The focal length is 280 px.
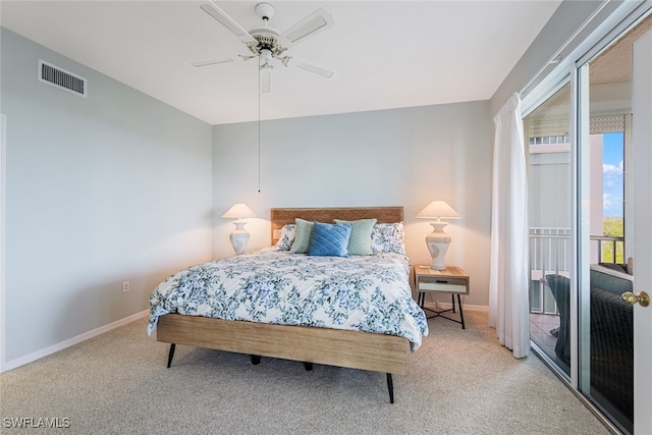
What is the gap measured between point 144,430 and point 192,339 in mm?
612

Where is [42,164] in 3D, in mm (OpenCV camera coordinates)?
(-2419, -452, 2385)

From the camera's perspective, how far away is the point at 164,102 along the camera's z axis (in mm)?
3590

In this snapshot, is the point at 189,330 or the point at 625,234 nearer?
the point at 625,234

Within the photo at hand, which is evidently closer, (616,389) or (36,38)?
(616,389)

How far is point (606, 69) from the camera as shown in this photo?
1.68 m

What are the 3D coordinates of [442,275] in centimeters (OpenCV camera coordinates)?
(124, 62, 296)

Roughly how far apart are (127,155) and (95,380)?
88.0 inches

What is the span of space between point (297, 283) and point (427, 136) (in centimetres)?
275

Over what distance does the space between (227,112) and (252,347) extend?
128 inches

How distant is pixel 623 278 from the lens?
154cm

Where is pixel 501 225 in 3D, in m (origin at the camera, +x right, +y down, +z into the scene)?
(1.73, 0.08, 2.76)

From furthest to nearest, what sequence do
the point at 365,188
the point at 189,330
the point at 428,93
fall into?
the point at 365,188, the point at 428,93, the point at 189,330

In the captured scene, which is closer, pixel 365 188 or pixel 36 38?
pixel 36 38

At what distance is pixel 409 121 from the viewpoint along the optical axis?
374 centimetres

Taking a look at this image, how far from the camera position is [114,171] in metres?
2.98

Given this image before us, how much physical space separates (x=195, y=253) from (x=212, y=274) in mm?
2268

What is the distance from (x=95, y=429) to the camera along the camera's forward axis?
1574mm

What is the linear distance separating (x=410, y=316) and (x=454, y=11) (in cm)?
210

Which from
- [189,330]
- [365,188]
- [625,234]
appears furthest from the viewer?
[365,188]

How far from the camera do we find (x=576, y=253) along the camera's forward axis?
6.03 feet

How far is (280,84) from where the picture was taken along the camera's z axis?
10.0 feet

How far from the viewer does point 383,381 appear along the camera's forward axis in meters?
2.04
